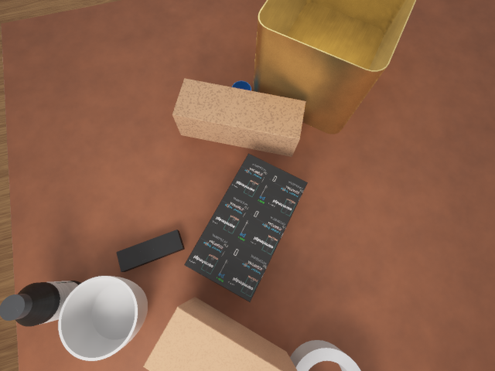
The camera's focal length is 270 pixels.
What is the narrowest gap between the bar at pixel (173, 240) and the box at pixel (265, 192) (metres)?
0.024
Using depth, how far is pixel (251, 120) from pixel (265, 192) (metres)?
0.128
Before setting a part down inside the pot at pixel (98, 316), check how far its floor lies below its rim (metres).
0.066
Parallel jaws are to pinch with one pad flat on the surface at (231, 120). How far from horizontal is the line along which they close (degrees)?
89
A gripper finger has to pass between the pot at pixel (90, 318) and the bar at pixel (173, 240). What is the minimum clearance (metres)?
0.011
